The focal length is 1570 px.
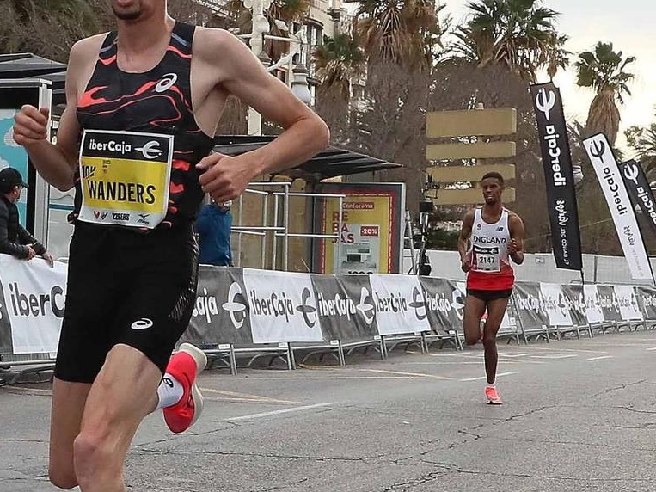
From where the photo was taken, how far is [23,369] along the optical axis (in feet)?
50.1

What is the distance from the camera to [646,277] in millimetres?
44536

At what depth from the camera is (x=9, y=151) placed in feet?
67.8

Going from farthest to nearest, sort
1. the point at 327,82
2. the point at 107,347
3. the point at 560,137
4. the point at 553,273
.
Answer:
the point at 327,82 > the point at 553,273 > the point at 560,137 > the point at 107,347

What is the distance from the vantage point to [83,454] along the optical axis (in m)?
4.13

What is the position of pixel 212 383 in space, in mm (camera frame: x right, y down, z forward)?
(-1176, 1402, 16122)

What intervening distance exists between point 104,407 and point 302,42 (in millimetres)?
72419

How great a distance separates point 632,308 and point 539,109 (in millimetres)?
6052

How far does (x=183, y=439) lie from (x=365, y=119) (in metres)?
45.7

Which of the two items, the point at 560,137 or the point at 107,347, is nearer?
the point at 107,347

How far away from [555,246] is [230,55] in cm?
3729

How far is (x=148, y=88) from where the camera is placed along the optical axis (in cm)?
447

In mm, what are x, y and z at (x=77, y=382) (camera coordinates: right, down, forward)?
(-694, 378, 4386)

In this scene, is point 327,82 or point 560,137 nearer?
point 560,137

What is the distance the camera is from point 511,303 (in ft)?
99.1

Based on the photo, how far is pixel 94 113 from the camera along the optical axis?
451 cm

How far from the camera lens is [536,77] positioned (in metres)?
62.4

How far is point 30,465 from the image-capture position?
29.8ft

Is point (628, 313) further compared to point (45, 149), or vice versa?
point (628, 313)

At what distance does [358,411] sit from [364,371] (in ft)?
20.5

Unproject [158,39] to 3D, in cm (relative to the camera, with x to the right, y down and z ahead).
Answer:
(-49, -60, 456)

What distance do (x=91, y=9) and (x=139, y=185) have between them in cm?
4354

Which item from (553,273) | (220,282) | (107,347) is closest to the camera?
(107,347)
